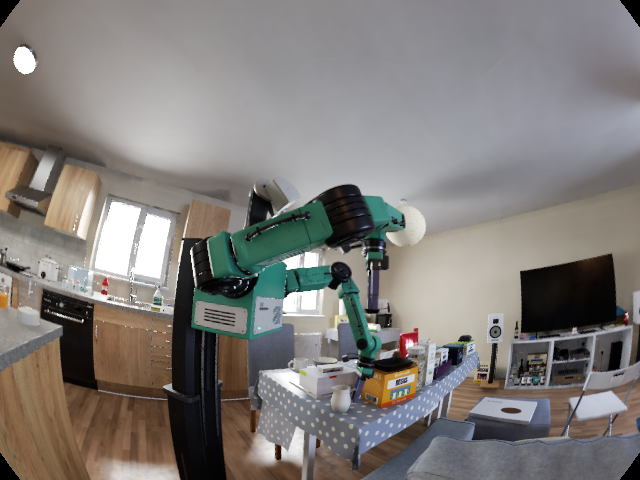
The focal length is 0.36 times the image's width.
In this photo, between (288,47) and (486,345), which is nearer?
(288,47)

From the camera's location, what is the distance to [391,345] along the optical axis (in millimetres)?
3864

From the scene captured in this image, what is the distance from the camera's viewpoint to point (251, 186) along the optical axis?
2.54 metres

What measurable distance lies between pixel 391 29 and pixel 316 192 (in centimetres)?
195.9

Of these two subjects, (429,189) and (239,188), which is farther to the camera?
(239,188)

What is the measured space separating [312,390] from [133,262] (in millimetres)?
2556

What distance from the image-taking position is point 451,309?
3165mm

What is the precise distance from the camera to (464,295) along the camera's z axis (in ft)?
10.01

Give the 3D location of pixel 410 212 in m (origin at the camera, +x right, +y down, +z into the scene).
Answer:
(0.970, -0.295, 2.342)

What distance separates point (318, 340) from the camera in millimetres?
3402

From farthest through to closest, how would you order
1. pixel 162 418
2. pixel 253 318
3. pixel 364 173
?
pixel 364 173
pixel 162 418
pixel 253 318

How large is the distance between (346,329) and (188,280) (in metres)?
2.04

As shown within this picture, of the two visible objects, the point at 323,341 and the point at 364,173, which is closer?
the point at 364,173

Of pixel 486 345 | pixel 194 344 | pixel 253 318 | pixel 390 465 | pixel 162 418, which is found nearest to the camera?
pixel 253 318

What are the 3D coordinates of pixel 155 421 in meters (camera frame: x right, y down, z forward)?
(-1.308, 1.444, 1.096)

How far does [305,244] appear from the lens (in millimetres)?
351

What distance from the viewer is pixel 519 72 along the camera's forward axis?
73.9 centimetres

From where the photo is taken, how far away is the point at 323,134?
5.435 ft

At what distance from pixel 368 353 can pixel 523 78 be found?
1756 millimetres

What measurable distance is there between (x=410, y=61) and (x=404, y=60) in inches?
1.38

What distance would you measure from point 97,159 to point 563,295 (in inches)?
233.27

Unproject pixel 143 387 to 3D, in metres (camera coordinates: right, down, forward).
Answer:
(-1.657, 1.385, 1.406)

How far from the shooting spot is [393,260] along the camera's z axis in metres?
4.31
